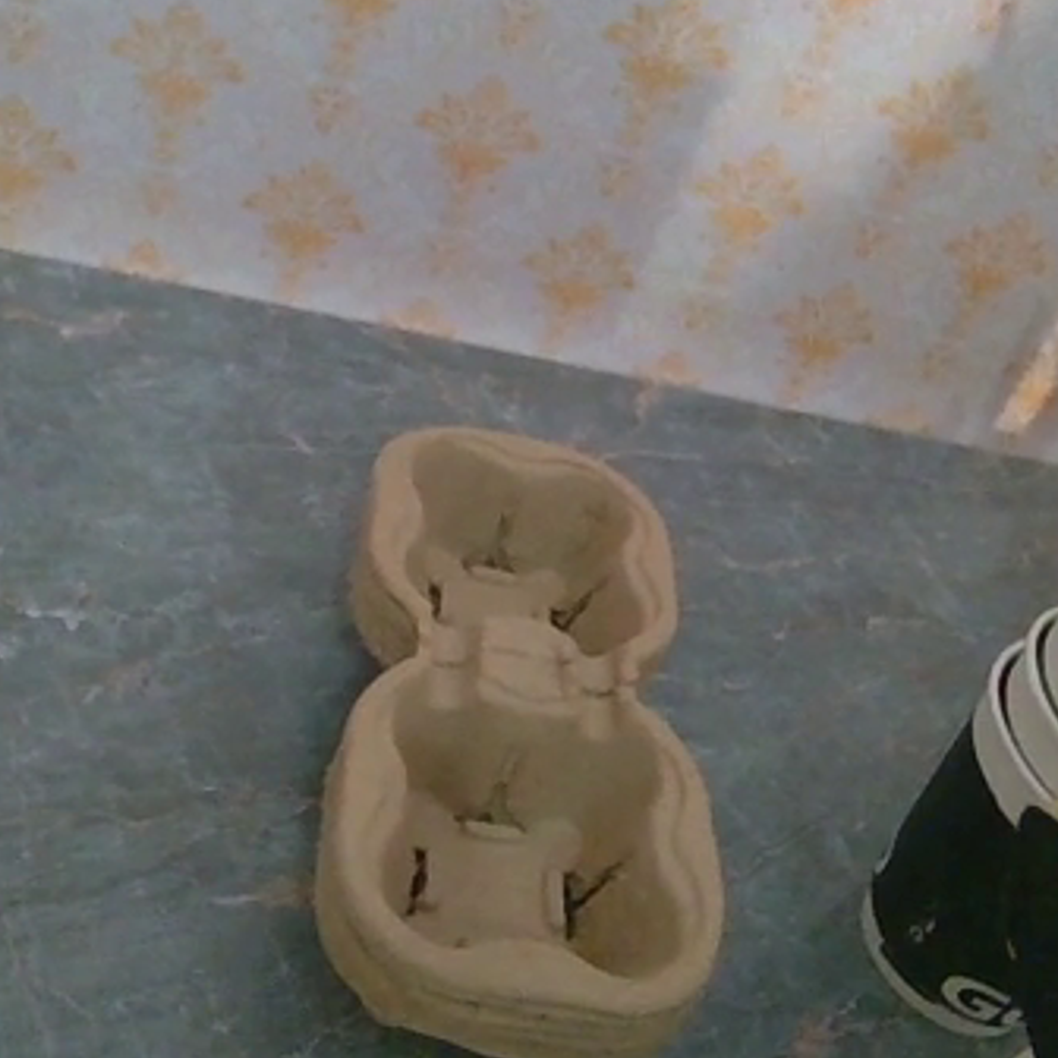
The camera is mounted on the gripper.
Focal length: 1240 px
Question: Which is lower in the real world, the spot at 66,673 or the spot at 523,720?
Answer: spot at 66,673

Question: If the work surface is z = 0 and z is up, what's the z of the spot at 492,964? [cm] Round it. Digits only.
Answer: 7

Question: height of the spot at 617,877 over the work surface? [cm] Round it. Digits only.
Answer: 5

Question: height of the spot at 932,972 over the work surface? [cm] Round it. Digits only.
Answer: 2

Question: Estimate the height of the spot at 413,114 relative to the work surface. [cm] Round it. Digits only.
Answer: 10

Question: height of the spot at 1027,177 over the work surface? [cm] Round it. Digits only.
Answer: 14

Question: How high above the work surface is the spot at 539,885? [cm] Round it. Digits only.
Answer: 3

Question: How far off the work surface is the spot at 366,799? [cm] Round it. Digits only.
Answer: 7

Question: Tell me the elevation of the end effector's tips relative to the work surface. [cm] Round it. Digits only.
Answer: 26

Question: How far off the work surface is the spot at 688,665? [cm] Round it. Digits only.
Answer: 0

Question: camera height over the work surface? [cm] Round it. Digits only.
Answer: 34

